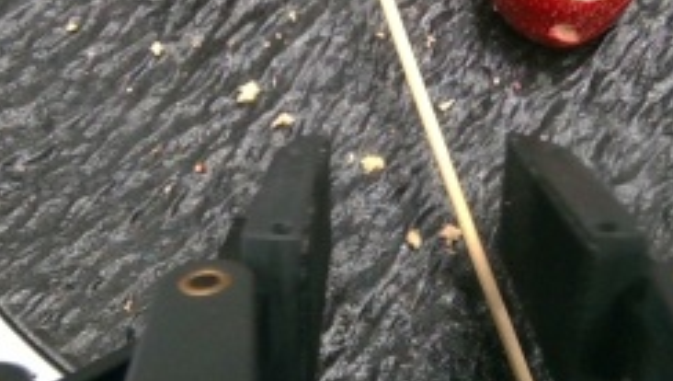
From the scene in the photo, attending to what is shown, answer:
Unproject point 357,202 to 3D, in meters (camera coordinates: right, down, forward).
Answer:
(0.004, 0.002, 0.119)

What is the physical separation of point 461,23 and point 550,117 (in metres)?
0.028

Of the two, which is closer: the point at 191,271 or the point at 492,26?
the point at 191,271

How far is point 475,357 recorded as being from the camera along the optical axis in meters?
0.108

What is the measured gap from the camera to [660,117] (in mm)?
122

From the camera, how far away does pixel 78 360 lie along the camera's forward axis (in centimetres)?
10.2

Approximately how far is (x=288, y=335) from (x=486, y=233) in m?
0.058

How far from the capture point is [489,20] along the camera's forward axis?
130 mm

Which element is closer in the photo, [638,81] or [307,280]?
[307,280]

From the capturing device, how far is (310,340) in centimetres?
7.7

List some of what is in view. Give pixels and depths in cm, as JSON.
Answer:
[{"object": "thin wooden skewer", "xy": [426, 109], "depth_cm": 11.7}]

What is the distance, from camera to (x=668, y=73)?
0.408 ft

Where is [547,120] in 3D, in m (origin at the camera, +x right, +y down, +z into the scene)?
(0.045, -0.015, 0.124)

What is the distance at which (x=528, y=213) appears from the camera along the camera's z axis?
8.7cm

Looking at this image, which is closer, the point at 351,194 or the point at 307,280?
the point at 307,280

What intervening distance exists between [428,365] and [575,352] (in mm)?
37

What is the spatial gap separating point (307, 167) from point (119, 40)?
6.2 centimetres

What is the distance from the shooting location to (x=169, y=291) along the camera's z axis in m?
0.068
